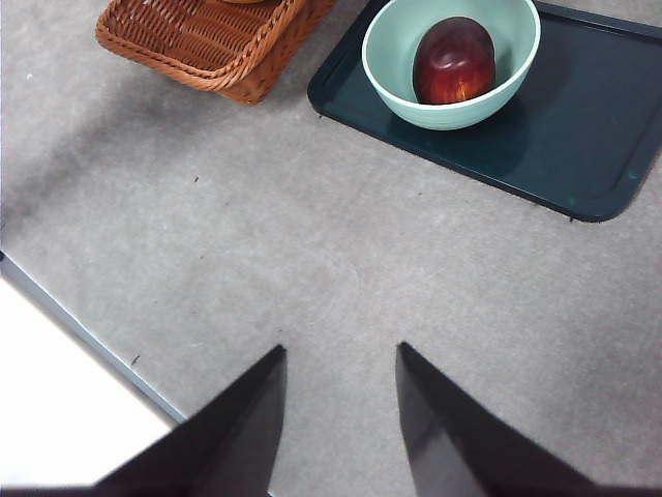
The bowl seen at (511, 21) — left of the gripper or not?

No

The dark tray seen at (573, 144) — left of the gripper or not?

No

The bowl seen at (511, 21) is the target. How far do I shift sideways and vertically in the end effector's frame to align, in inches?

Right by 4.9 in, then up by 4.0 in

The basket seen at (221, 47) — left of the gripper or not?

Yes

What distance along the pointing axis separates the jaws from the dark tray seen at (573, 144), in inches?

Approx. 8.9 in

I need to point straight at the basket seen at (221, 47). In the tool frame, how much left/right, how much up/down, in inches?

Left by 4.5 in, then up by 3.5 in

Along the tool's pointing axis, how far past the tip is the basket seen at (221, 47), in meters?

Approx. 0.395 m

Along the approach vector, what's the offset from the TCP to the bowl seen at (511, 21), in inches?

Approx. 10.6 in

